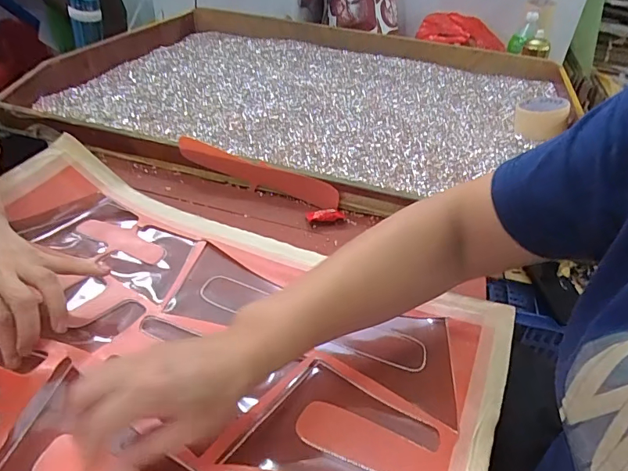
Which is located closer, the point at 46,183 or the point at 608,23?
the point at 46,183

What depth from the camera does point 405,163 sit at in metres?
0.685

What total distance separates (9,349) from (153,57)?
0.780m

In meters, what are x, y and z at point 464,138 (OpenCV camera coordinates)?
(0.263, -0.169, 0.750)

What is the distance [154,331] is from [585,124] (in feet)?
1.302

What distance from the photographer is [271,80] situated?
2.985ft

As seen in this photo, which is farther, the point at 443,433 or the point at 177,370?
the point at 443,433

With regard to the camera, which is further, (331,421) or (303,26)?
(303,26)

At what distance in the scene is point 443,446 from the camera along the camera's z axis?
34.2cm

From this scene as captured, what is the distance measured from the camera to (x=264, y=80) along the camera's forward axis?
36.04 inches

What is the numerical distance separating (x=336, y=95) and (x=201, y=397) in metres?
0.693

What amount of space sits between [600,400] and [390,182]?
442mm

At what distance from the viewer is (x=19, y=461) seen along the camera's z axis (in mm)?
328

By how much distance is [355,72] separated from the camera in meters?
0.946

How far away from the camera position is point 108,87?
2.752 ft

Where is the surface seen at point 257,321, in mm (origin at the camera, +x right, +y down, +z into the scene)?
(-41, 63, 322)

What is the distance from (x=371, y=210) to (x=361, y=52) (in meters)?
0.578

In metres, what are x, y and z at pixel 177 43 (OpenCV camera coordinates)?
(-0.321, -0.452, 1.044)

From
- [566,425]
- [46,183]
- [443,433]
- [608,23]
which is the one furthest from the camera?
[608,23]

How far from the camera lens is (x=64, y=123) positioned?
665 mm

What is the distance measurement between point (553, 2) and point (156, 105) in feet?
3.642

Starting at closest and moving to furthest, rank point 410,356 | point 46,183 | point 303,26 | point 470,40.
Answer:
point 410,356, point 46,183, point 303,26, point 470,40

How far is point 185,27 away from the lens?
41.66 inches
